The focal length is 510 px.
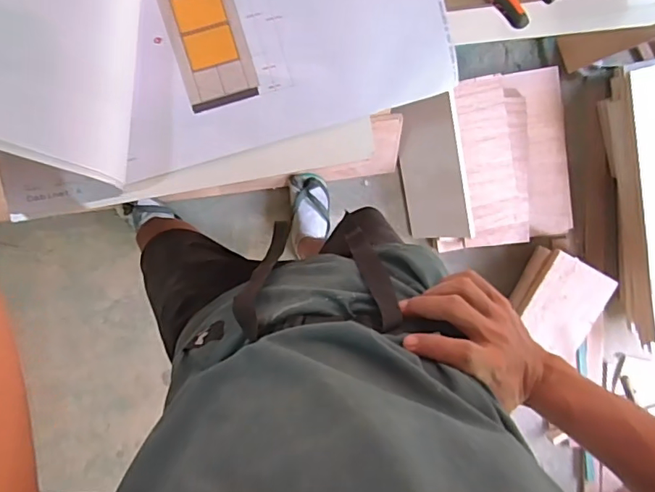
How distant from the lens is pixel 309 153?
0.52 meters

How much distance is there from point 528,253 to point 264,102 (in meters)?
1.18

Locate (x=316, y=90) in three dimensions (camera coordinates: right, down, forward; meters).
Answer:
(-0.011, -0.158, 0.503)

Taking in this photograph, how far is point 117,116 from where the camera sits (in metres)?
0.46

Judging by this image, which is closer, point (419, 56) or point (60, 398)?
point (419, 56)

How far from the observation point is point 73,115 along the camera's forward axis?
0.45 meters

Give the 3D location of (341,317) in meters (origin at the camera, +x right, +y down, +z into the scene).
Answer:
(0.012, 0.060, 0.439)

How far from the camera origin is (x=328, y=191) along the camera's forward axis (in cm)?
144.1

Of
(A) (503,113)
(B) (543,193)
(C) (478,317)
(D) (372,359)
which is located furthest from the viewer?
(B) (543,193)

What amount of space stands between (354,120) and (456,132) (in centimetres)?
85.0

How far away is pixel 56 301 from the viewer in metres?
1.50

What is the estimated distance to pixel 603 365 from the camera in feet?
5.32

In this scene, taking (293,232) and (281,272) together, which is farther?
(293,232)

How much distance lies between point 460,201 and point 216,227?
2.242 feet

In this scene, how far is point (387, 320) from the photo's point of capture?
42.1 centimetres

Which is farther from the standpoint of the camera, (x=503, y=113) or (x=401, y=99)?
(x=503, y=113)

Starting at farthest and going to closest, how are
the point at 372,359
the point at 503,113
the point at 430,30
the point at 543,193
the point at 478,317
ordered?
1. the point at 543,193
2. the point at 503,113
3. the point at 430,30
4. the point at 478,317
5. the point at 372,359

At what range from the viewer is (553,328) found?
138.9 cm

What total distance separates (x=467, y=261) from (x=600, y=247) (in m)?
0.53

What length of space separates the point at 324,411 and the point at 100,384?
4.632ft

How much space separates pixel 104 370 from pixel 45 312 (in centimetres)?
24.1

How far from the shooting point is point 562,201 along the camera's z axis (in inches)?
57.89

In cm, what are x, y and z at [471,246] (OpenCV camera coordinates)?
(40.6, -0.4, 143.3)
